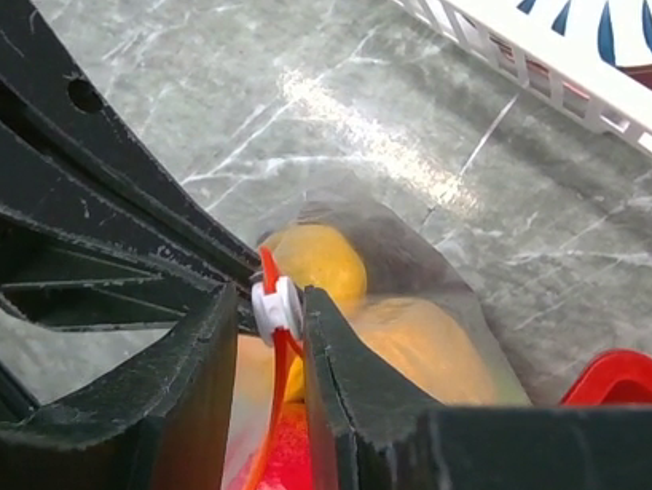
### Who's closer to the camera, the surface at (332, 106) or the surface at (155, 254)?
the surface at (155, 254)

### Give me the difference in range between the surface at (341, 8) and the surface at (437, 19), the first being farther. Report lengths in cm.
approx. 6.4 cm

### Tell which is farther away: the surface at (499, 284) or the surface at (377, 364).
the surface at (499, 284)

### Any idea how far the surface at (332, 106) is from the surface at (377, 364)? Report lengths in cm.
approx. 36.5 cm

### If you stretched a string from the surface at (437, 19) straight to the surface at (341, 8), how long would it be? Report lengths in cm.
approx. 9.2 cm

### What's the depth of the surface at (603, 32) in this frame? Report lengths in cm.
approx. 33.3 cm

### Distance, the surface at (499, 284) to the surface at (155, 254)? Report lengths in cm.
approx. 29.9 cm

